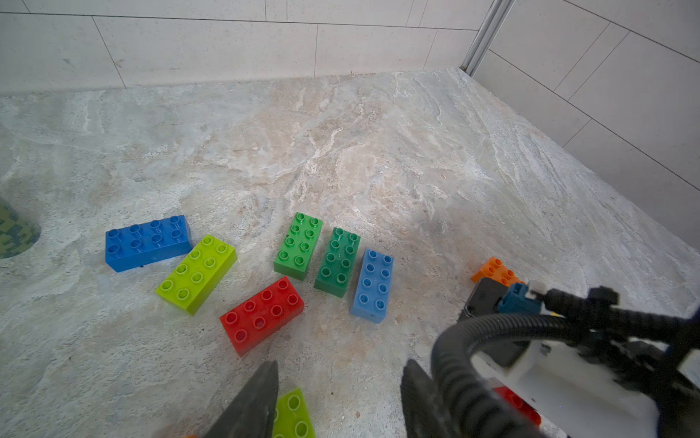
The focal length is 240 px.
(1) After turning this image a quarter turn counterclockwise, is the dark green brick @ (x=331, y=281) above or below the blue brick @ (x=156, y=241)?
Solution: above
(2) Reading the scene right to left like a line of text, which comes first, the dark green brick @ (x=331, y=281) or the lime brick @ (x=198, y=274)?
Solution: the dark green brick
(3) With pixel columns counted from the left edge, is the lime brick @ (x=198, y=274)'s column minus the centre column positive or negative?
Solution: negative
